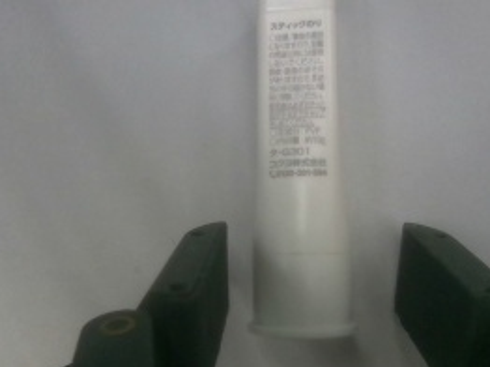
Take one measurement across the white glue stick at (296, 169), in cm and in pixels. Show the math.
Actual size ≈ 1.8 cm
Edge pixels: (259, 169), (339, 169)
Apparent size = 339 − 259 = 80 px
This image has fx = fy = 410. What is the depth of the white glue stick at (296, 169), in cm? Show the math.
Distance from the camera = focal length × actual size / apparent size = 410 × 1.8 / 80 = 9.2 cm
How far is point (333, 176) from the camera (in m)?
0.091
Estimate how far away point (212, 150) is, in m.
0.117
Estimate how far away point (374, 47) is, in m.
0.112
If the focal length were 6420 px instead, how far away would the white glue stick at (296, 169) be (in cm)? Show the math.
Distance from the camera = focal length × actual size / apparent size = 6420 × 1.8 / 80 = 144.4 cm
